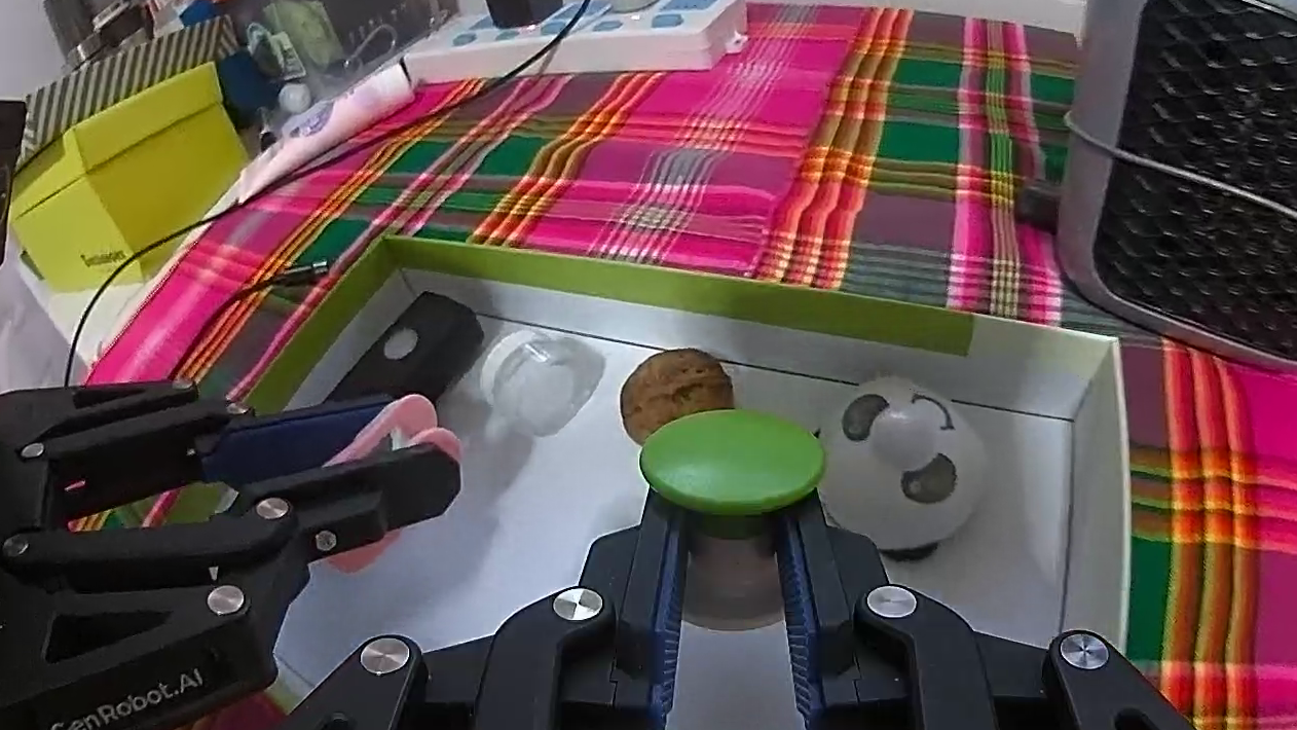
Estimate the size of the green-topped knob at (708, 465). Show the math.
Physical size ≈ 3.2 cm
Endpoints: (643, 470), (824, 457)
Size in pixels = √((824 - 643)² + (470 - 457)²) = 181 px
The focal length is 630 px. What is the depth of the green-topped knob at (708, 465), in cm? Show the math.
Distance = focal length · physical size / size in pixels = 630 · 3.2 / 181 = 11.1 cm
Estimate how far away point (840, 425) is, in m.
0.152
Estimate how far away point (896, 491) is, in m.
0.136
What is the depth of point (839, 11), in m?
0.394
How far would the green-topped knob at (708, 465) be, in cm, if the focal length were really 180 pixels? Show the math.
Distance = focal length · physical size / size in pixels = 180 · 3.2 / 181 = 3.2 cm
